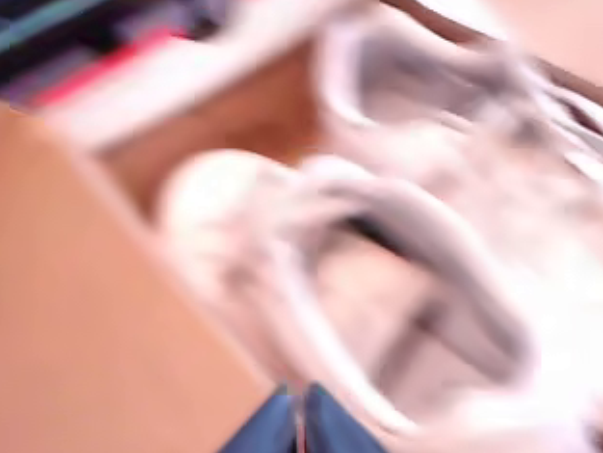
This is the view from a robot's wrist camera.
Of the white shoes near (x=488, y=307) and point (x=503, y=49), the camera is closer to the white shoes near (x=488, y=307).
Of point (x=347, y=205) and point (x=130, y=133), the one farther from the camera is point (x=130, y=133).
Going straight from point (x=426, y=106) to the white shoes near (x=488, y=307) covers 17 cm.
A straight line from point (x=395, y=197) to point (x=503, y=49) would be 11 cm long.
The depth at point (x=353, y=95) is 45 cm.
